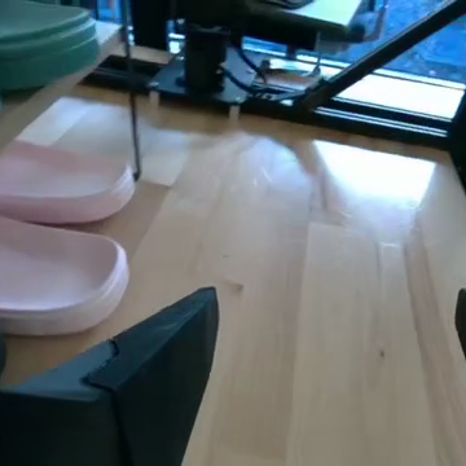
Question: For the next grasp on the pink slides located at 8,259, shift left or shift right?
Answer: left

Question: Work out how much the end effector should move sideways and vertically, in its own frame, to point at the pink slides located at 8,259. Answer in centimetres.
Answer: left 23.2, down 7.0

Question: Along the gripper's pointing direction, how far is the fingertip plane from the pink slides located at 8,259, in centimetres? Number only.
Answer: 19.7

